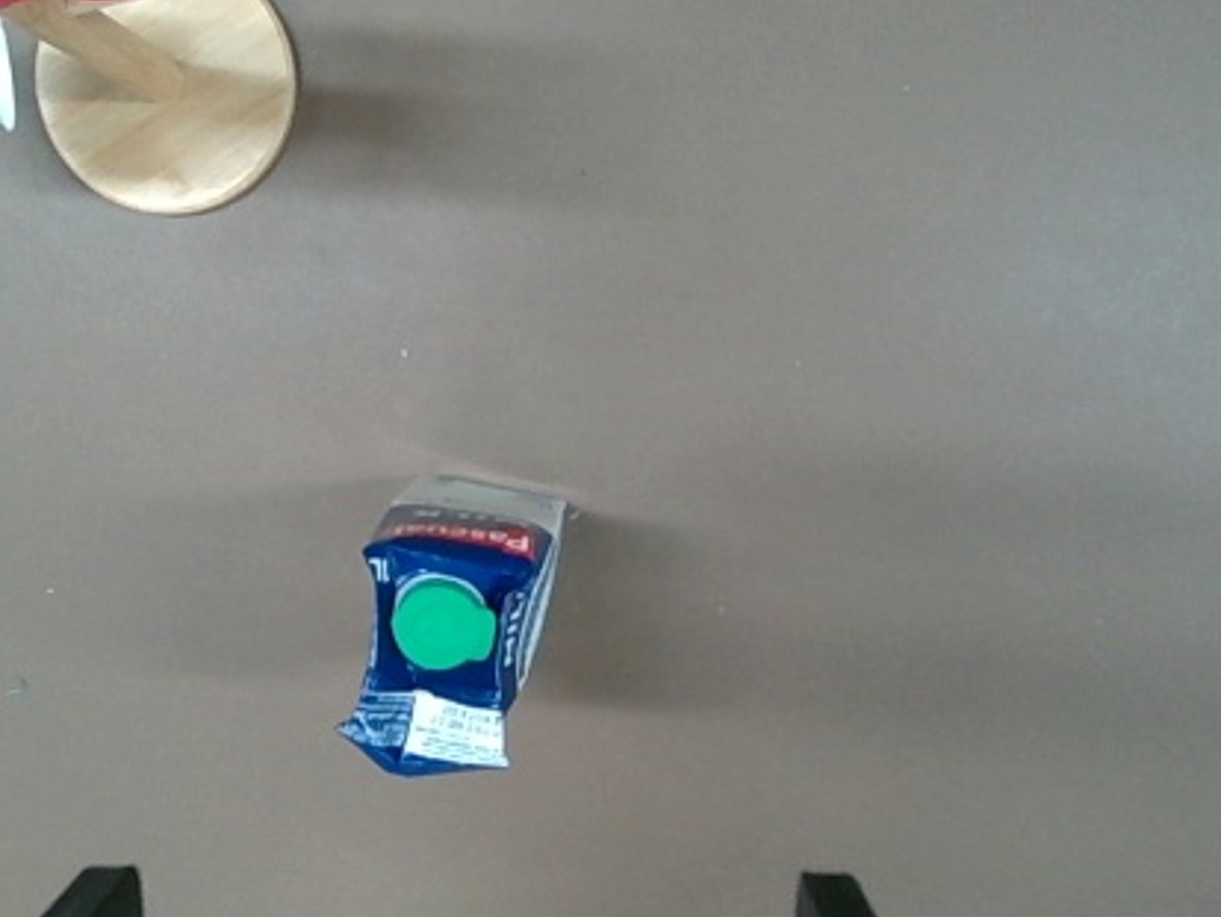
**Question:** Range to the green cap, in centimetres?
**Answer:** 39.9

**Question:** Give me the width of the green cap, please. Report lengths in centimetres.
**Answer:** 3.6

